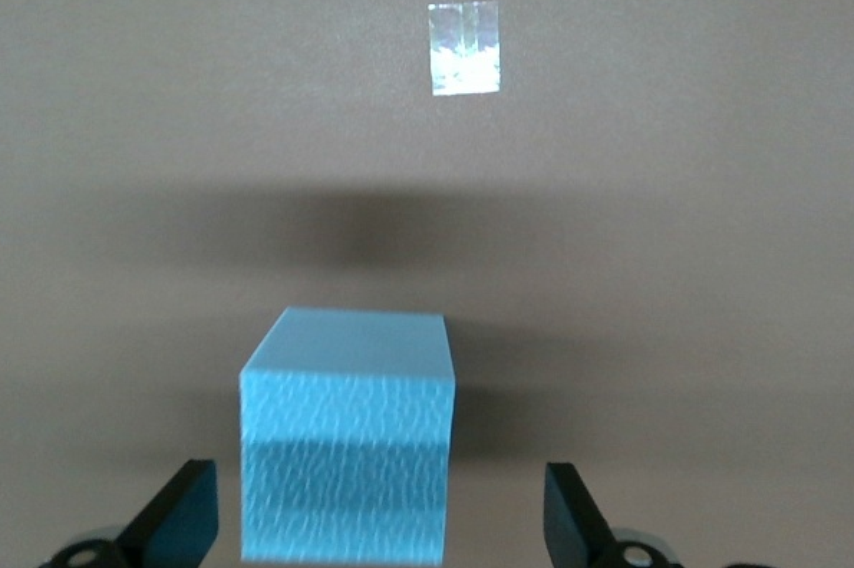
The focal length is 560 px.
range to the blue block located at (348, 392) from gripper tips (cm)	3
